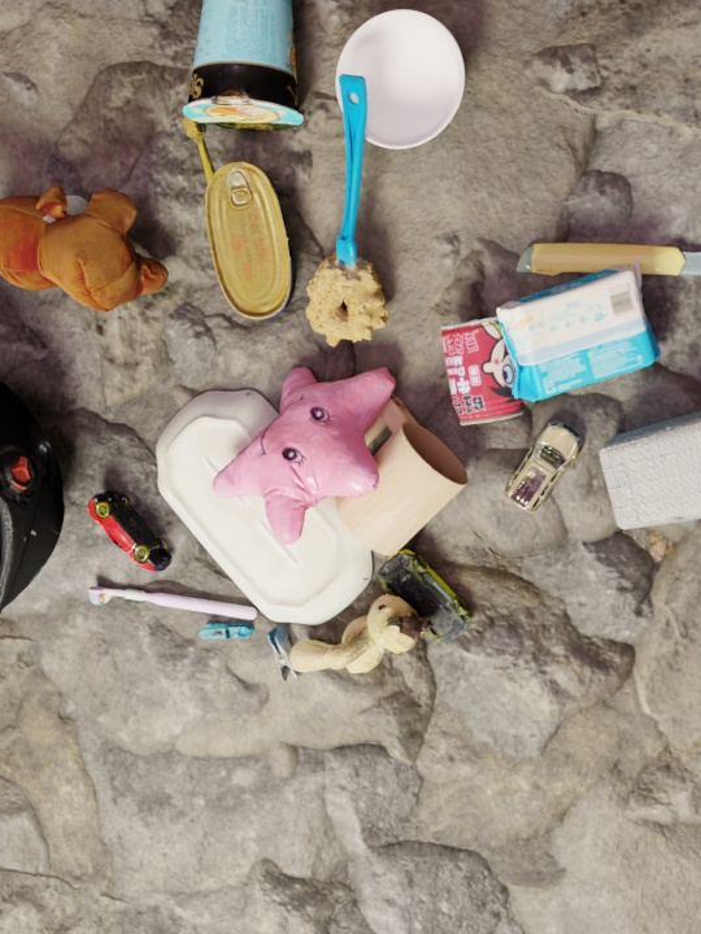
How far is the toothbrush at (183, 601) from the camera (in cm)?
125.9
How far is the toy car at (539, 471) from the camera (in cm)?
111.5
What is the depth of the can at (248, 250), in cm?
114.5
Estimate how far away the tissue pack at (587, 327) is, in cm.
105.5
